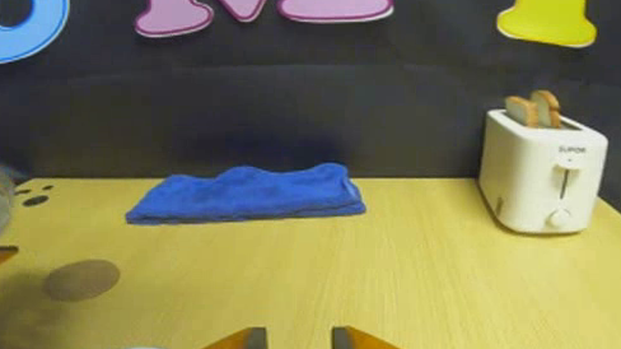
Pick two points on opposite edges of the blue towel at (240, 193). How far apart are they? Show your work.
Real span ≈ 34.2 cm
Edge pixels: (143, 198), (357, 188)
Apparent span = √((357 − 143)² + (198 − 188)²) = 214 px
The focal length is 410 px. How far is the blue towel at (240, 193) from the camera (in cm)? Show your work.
Distance from the camera = focal length × real span / apparent span = 410 × 34.2 / 214 = 65.5 cm
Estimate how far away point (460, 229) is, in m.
0.520
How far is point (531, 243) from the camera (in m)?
0.464
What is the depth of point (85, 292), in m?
0.421
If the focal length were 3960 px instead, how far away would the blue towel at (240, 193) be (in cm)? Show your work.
Distance from the camera = focal length × real span / apparent span = 3960 × 34.2 / 214 = 632.9 cm
